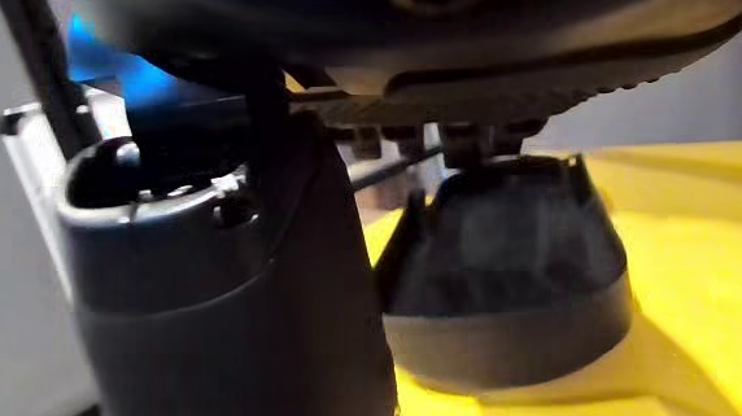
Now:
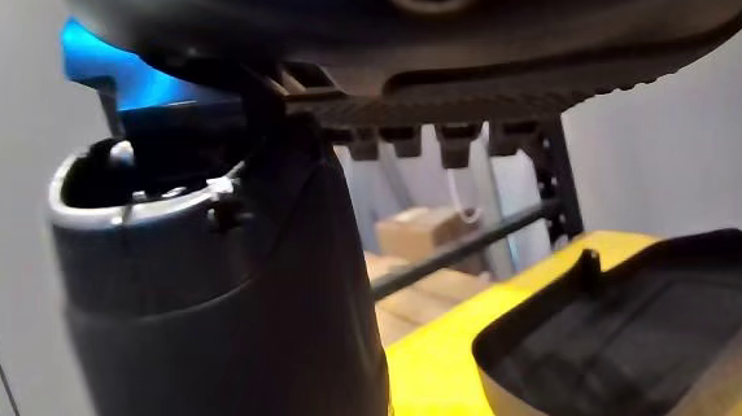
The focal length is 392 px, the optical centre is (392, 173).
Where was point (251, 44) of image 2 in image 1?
on the gripper
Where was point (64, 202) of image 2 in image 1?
on the gripper
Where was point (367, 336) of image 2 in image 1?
on the gripper
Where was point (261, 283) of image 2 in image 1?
on the gripper
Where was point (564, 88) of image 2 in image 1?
on the gripper
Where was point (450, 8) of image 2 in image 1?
on the gripper
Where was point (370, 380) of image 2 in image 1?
on the gripper
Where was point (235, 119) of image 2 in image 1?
on the gripper
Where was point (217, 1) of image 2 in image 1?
on the gripper
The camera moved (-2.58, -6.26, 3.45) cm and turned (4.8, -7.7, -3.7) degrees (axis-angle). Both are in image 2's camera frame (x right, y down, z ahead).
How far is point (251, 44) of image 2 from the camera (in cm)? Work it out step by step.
Same point in image 1: it moves with the camera, so can't triangulate
Estimated depth ≈ 5.6 cm
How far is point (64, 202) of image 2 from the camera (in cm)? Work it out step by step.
Same point in image 1: it moves with the camera, so can't triangulate
Estimated depth ≈ 6.0 cm
